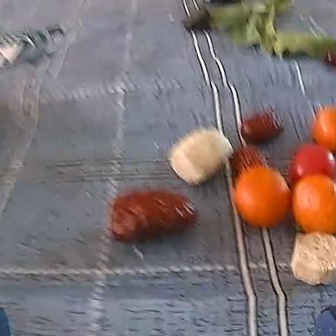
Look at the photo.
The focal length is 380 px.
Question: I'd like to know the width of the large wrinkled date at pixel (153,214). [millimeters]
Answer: About 26 millimeters.

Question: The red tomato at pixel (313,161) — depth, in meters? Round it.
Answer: About 0.21 meters.

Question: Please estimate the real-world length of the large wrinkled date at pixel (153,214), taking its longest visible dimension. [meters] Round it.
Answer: About 0.04 meters.

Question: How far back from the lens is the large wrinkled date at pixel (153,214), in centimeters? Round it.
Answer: About 19 centimeters.

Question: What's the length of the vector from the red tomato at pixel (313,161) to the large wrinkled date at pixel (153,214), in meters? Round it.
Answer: About 0.10 meters.

